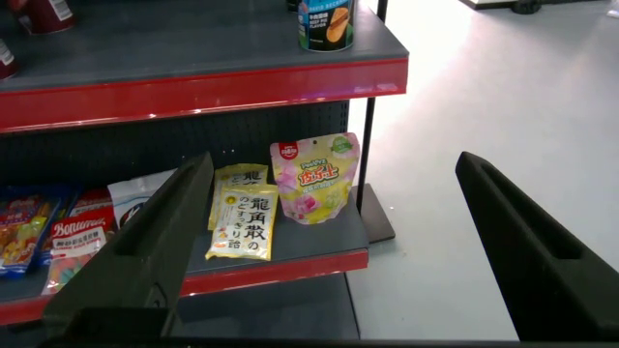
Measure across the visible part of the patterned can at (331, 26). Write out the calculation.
True size ≈ 6.1 cm
Edge pixels: (299, 26), (353, 26)
Size in the image = 353 − 299 = 54 px
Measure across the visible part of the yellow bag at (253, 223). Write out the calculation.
True size ≈ 12.1 cm
Edge pixels: (218, 219), (273, 226)
Size in the image = √((273 − 218)² + (226 − 219)²) = 55 px
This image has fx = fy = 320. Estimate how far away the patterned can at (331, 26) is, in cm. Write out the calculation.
Depth = focal length × true size / size in the image = 320 × 6.1 / 54 = 36.1 cm
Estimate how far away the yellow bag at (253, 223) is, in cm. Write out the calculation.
Depth = focal length × true size / size in the image = 320 × 12.1 / 55 = 70.4 cm
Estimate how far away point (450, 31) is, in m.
2.522
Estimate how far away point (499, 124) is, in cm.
178.4
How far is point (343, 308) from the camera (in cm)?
99.4
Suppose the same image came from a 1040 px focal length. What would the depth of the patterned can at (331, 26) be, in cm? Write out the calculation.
Depth = focal length × true size / size in the image = 1040 × 6.1 / 54 = 117.5 cm
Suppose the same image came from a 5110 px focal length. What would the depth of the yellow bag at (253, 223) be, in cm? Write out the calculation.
Depth = focal length × true size / size in the image = 5110 × 12.1 / 55 = 1124.2 cm
